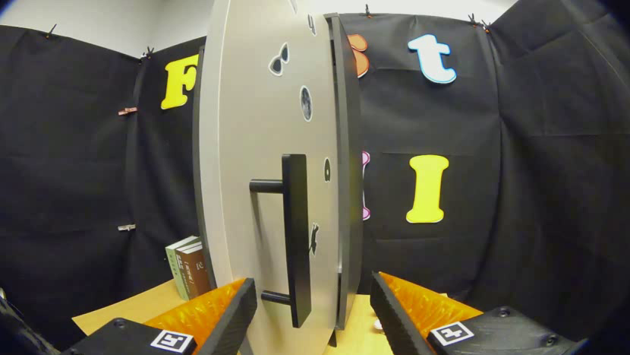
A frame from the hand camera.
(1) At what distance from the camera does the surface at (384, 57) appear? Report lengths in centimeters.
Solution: 82.8 centimeters
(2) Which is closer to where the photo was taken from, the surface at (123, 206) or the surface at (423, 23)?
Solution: the surface at (423, 23)
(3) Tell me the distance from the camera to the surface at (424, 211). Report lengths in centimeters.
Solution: 83.8 centimeters
